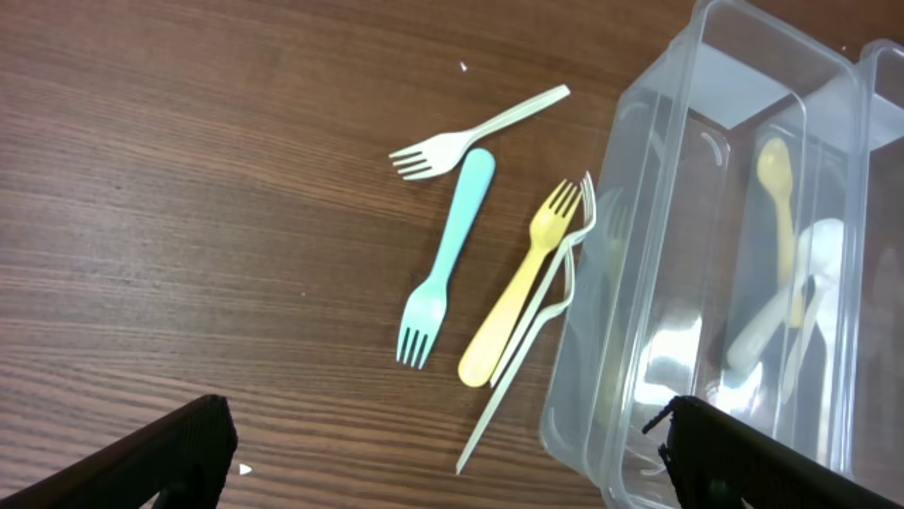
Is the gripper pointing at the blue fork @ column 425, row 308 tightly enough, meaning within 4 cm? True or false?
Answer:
False.
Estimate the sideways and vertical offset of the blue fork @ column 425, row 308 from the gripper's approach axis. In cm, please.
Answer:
left 1.6, down 8.7
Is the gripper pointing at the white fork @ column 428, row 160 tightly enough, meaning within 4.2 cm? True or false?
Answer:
True.
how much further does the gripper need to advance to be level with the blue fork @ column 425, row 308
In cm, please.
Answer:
17.8
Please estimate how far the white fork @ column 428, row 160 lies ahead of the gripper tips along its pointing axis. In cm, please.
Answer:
24.4
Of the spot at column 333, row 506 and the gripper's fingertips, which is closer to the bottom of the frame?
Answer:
The spot at column 333, row 506.
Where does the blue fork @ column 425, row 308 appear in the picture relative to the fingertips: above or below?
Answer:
Above.
